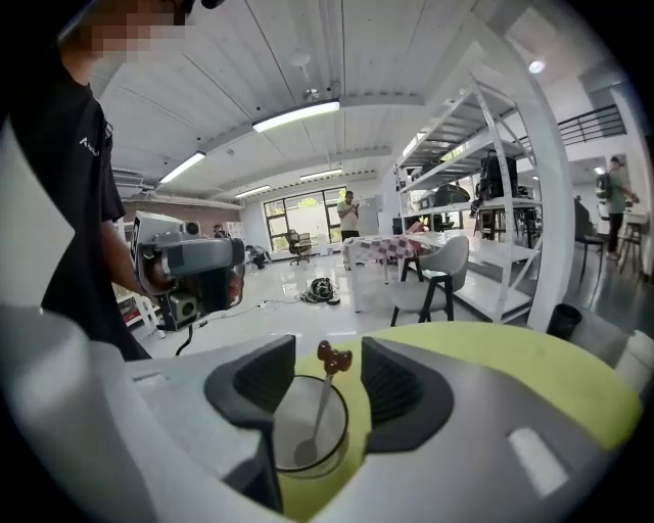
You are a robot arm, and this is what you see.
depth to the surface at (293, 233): 559 cm.
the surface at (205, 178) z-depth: 321 cm.
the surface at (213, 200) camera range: 443 cm.
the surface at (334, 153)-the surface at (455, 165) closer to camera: The surface at (455, 165).
